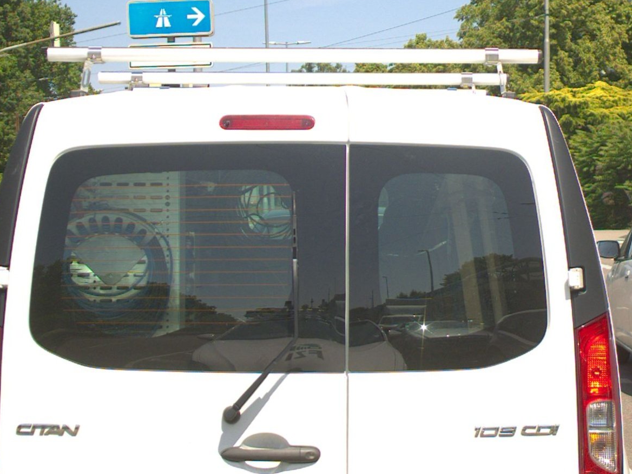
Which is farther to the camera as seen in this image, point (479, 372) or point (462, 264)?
point (462, 264)

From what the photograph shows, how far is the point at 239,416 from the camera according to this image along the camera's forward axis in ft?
14.5

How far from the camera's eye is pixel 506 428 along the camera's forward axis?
4.44 m

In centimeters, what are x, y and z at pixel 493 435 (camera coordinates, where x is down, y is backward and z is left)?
(47, -444, -42)

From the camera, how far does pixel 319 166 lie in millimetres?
4487

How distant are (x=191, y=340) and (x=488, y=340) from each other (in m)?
0.76

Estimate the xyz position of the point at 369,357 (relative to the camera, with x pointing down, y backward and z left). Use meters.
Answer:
(0.28, -4.42, -0.13)

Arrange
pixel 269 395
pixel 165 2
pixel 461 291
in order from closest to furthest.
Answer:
pixel 269 395 < pixel 461 291 < pixel 165 2

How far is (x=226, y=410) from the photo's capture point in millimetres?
4381

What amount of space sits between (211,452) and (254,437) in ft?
0.36

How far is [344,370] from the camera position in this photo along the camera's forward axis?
4428 millimetres

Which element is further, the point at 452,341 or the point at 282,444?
the point at 452,341

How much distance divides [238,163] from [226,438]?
65cm

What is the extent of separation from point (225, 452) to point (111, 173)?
2.41 feet

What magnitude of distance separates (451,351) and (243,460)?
56cm

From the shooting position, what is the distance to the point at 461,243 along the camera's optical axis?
15.9 feet

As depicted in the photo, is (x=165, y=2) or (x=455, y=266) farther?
(x=165, y=2)

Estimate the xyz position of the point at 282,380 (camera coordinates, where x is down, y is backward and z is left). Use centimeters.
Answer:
(34, -440, 8)

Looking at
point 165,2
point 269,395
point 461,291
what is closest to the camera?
point 269,395

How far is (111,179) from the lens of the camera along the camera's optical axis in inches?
178

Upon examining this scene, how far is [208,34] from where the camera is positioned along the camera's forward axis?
26289 mm

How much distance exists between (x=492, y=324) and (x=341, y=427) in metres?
0.47

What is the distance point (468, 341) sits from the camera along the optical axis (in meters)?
4.99
